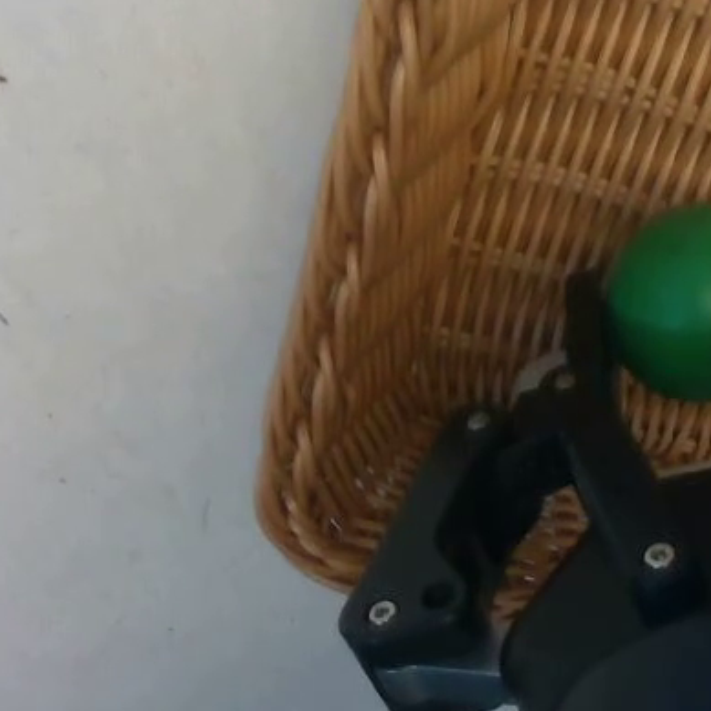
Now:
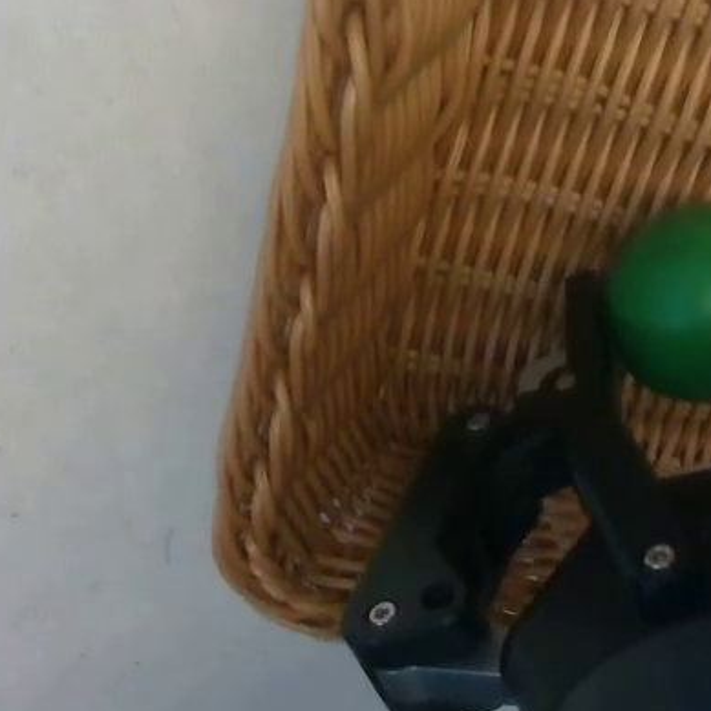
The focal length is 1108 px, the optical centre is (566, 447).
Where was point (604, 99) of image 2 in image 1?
[631, 90]
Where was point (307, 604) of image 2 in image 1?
[341, 561]
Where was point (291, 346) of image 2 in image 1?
[336, 311]
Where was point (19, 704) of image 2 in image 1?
[56, 668]
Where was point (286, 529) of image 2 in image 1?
[324, 489]
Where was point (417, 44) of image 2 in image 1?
[461, 30]
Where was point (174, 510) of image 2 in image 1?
[213, 480]
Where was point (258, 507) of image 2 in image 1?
[300, 465]
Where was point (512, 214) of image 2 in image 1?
[542, 198]
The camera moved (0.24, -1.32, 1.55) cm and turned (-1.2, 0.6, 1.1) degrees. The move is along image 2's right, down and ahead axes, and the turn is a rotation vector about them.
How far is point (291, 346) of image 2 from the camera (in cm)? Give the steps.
Same point in image 1: (336, 311)
Lens distortion: small
Corrected for the turn = (336, 311) rotated by (1.2, -0.6, -1.1) degrees = (320, 292)
Disparity in y = 292 - 346 = -54 px
Pixels from centre = 292 - 447 = -155 px
Depth = (focal length * move down - pixels from centre * move ahead) / disparity = (1108 * (-1.32) - (-155) * 1.55) / (-54) = (-1462.56 - (-240.25)) / (-54) = -1222.31 / (-54) = 22.6 cm
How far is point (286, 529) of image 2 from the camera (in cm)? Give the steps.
Same point in image 1: (324, 489)
Lens distortion: small
Corrected for the turn = (324, 489) rotated by (1.2, -0.6, -1.1) degrees = (313, 471)
Disparity in y = 471 - 529 = -58 px
Pixels from centre = 471 - 447 = 24 px
Depth = (focal length * move down - pixels from centre * move ahead) / disparity = (1108 * (-1.32) - 24 * 1.55) / (-58) = (-1462.56 - 37.2) / (-58) = -1499.76 / (-58) = 25.9 cm
